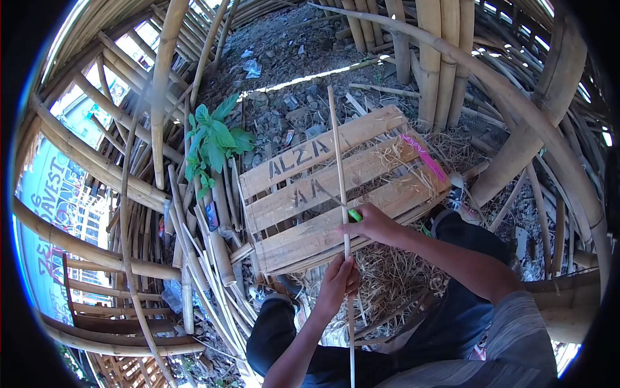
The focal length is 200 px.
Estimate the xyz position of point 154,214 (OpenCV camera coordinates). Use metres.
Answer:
(-1.299, 0.193, 1.177)

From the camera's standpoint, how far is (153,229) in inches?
46.30

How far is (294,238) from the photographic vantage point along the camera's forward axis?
0.53 metres

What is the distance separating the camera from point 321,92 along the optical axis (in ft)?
4.22

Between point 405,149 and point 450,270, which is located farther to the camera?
point 405,149

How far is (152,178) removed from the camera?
1141 mm

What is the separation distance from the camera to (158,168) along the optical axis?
863 mm

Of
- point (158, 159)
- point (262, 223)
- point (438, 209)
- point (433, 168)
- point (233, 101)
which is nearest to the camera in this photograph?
point (433, 168)

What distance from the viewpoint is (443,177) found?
1.557 feet

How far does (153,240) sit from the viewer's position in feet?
3.90

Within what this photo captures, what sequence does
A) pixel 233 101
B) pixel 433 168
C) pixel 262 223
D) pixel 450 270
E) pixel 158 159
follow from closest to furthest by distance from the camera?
1. pixel 450 270
2. pixel 433 168
3. pixel 262 223
4. pixel 158 159
5. pixel 233 101

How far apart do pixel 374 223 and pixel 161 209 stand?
1.41m

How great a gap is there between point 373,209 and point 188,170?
1159mm

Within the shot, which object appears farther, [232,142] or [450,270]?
[232,142]

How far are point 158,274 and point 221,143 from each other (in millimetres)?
933

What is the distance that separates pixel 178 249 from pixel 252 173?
0.81 meters

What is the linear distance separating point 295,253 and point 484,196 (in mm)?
720

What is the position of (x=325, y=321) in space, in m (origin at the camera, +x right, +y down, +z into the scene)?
(0.015, 0.247, 0.315)

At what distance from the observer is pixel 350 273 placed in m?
0.36

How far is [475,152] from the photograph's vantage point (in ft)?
2.55

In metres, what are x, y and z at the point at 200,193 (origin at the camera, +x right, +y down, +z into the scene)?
(-0.706, 0.019, 1.053)

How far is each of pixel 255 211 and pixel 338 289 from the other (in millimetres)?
368

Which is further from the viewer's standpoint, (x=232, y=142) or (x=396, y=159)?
(x=232, y=142)
